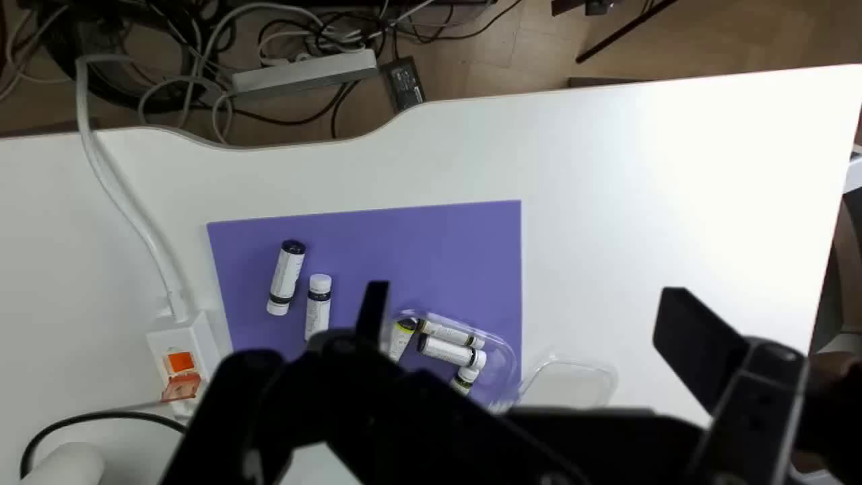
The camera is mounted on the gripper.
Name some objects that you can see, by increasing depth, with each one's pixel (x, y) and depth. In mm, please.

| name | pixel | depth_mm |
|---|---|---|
| white vial | [291, 258] | 494 |
| white power strip | [194, 336] | 500 |
| white vial | [319, 294] | 513 |
| purple mat | [461, 262] | 544 |
| white vial | [427, 345] | 546 |
| clear plastic container | [437, 343] | 547 |
| white vial | [455, 336] | 548 |
| black cable | [25, 464] | 567 |
| white cable | [29, 48] | 1250 |
| white power strip | [336, 69] | 1262 |

